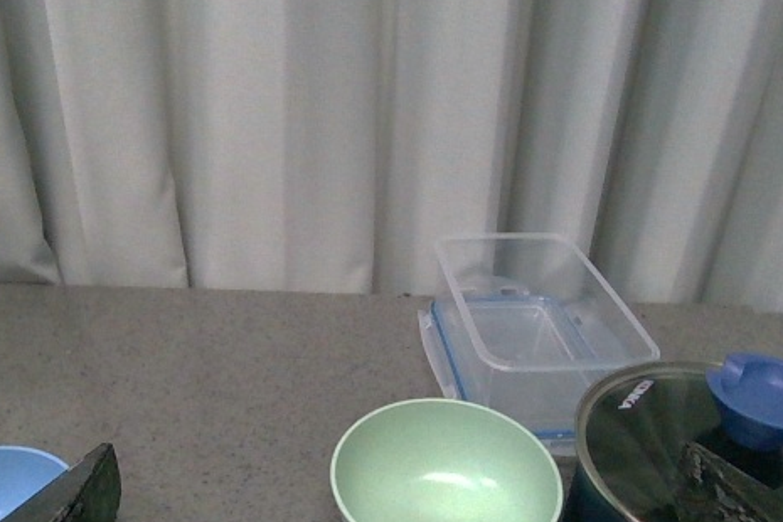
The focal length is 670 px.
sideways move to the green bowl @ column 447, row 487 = Right by 2.7 inches.
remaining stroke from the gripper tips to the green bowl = 9.7 inches.
